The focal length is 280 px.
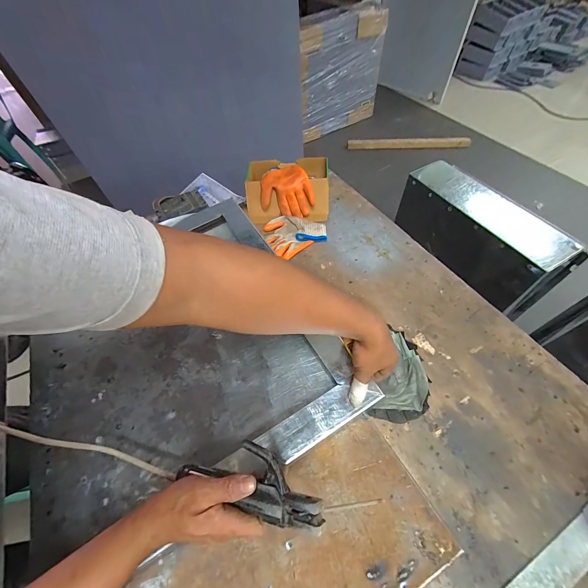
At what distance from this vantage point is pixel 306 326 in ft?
1.039

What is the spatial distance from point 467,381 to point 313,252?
430 millimetres

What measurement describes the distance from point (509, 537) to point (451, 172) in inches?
38.72

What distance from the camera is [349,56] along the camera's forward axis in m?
2.162

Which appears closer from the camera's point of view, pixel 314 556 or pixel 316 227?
pixel 314 556

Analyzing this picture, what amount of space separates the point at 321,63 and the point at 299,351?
8.041 ft

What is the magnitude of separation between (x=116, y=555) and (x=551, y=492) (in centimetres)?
58.5

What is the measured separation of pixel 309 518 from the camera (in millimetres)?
281

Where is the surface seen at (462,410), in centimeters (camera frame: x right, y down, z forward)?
(29.6, 20.5, 48.6)

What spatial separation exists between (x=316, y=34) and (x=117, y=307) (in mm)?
2620

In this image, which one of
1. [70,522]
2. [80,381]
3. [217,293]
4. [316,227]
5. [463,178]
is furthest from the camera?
[463,178]

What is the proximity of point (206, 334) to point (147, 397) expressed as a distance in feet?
0.515

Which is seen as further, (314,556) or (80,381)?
(80,381)

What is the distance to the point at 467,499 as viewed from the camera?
41.5cm

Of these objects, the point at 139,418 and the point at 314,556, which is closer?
the point at 314,556

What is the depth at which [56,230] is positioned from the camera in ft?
0.552

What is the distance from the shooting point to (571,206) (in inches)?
68.57

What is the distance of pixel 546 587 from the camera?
357 millimetres

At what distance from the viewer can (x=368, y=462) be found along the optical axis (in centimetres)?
42.8

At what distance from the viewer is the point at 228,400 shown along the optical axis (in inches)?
19.96

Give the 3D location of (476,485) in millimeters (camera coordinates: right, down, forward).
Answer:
(280, 294, 424)

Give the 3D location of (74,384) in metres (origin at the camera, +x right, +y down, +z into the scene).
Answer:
(-0.441, 0.181, 0.554)

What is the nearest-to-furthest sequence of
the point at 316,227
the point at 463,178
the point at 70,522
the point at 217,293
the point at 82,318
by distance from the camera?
the point at 82,318 → the point at 217,293 → the point at 70,522 → the point at 316,227 → the point at 463,178
